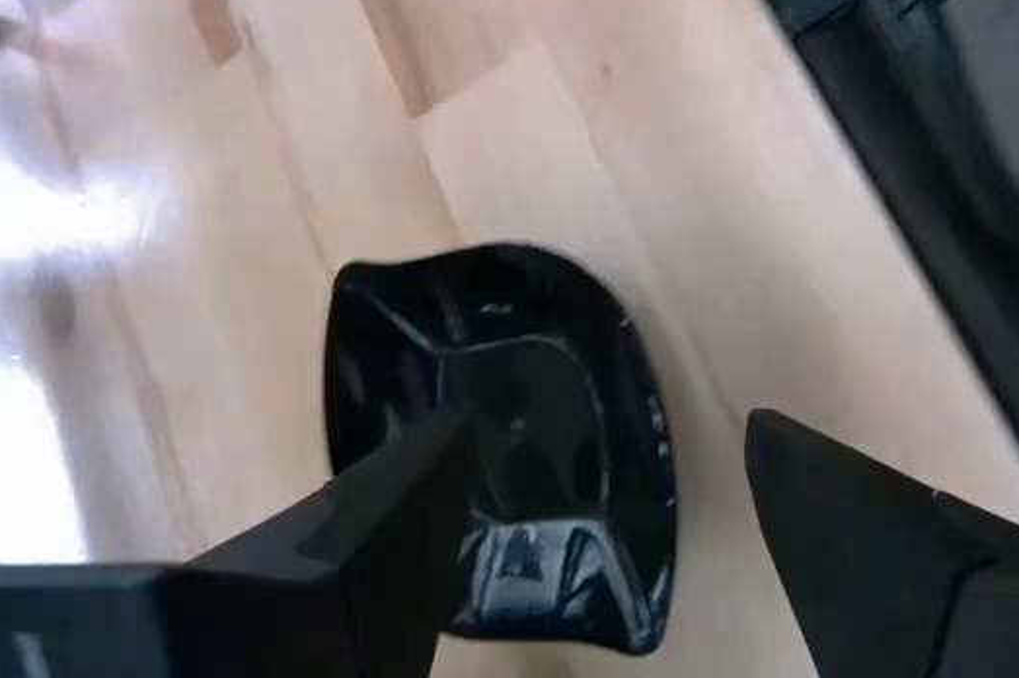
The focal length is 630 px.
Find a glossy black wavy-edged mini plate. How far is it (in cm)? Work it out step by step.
Location: (482, 326)
Endpoints: (500, 244), (500, 638)
Size in pixels = 638 - 244 = 394 px
Actual size ~ 9.4 cm
Distance = focal length * actual size / size in pixels = 630 * 9.4 / 394 = 15.0 cm
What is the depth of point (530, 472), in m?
0.15
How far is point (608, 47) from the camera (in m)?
0.16
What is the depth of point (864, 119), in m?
0.14
